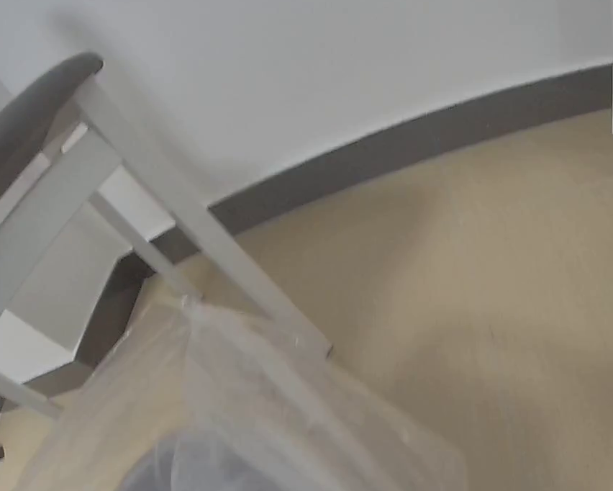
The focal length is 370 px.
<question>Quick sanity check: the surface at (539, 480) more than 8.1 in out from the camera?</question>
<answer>yes</answer>
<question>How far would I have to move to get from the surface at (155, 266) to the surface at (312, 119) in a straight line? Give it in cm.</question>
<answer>Approximately 39.6 cm.</answer>
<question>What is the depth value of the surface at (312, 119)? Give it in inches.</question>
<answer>It's roughly 27.1 in from the lens.</answer>
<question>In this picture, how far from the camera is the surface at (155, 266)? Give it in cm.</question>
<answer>Around 72.1 cm.</answer>
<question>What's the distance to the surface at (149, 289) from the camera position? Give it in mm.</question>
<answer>About 950 mm from the camera.</answer>
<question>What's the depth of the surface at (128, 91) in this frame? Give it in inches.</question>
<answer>About 26.3 in from the camera.</answer>
